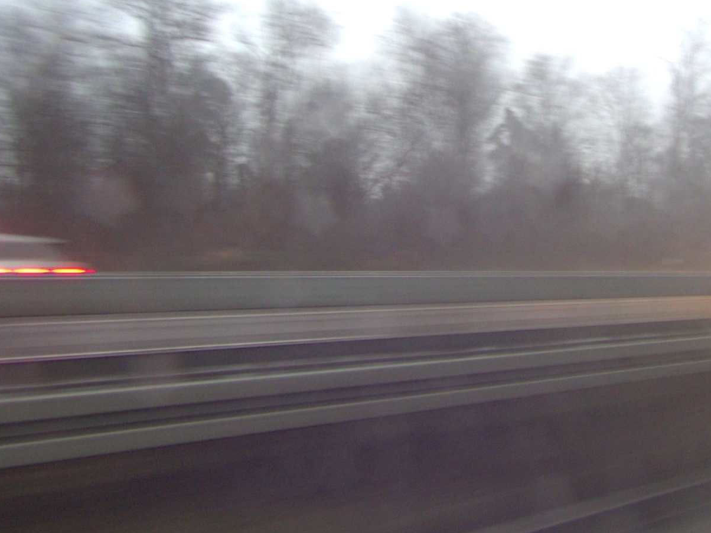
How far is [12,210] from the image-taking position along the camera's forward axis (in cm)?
928

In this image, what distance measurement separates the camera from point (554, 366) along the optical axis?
163 inches

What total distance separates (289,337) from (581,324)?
268 cm

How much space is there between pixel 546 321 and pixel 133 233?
7.18m

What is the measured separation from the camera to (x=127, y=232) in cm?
965

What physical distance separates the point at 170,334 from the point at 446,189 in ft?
100

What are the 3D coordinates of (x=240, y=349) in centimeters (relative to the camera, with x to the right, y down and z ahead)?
(-74, 52, 397)

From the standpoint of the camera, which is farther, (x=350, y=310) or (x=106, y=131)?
(x=106, y=131)

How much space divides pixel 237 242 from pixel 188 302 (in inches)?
1222

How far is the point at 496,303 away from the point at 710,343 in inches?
83.3

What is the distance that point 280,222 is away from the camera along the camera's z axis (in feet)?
102

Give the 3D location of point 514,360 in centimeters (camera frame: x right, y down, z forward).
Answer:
(110, 63, 391)

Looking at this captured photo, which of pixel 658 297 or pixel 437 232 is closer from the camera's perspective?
pixel 658 297

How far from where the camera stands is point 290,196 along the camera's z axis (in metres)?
33.4

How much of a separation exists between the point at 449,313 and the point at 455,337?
0.43 metres

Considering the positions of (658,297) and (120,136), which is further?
(120,136)

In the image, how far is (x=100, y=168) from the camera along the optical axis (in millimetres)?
9611

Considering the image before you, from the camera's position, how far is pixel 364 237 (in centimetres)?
3130

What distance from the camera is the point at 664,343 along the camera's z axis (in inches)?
177

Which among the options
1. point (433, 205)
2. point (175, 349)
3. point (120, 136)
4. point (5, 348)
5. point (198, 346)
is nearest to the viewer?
point (5, 348)

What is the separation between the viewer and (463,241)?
33640 millimetres

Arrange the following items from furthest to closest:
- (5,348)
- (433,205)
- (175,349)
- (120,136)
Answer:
(433,205) > (120,136) > (175,349) > (5,348)

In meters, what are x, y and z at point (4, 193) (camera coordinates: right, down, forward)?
(-5.00, -1.02, 9.14)
